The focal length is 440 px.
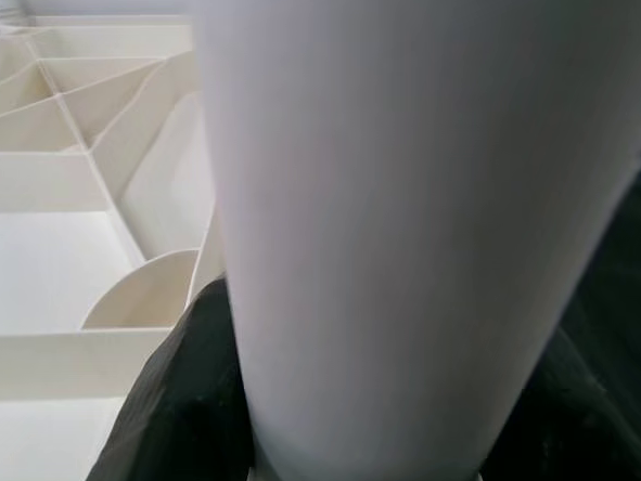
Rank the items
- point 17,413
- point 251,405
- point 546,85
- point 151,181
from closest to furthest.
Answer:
point 546,85, point 251,405, point 17,413, point 151,181

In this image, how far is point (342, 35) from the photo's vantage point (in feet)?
0.119

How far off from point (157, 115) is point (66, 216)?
11.0 centimetres

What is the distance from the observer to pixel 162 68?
33.5 centimetres

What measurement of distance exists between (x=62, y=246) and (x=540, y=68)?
0.217 metres

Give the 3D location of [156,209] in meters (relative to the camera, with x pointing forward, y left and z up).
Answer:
(0.213, 0.081, 0.015)

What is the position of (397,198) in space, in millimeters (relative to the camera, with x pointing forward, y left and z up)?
(42, -7, 4)

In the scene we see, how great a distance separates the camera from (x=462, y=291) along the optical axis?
0.157ft

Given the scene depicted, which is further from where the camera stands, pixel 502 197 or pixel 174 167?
pixel 174 167

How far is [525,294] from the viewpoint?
0.166ft

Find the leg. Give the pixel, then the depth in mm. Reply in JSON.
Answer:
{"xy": [400, 211], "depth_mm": 43}

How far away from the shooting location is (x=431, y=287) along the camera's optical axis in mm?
48

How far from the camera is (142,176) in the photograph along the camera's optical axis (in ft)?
0.786

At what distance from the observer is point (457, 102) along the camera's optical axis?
0.037 m

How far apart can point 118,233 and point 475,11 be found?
0.665ft

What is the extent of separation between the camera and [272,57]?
0.039 m

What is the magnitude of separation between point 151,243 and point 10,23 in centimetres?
44.0
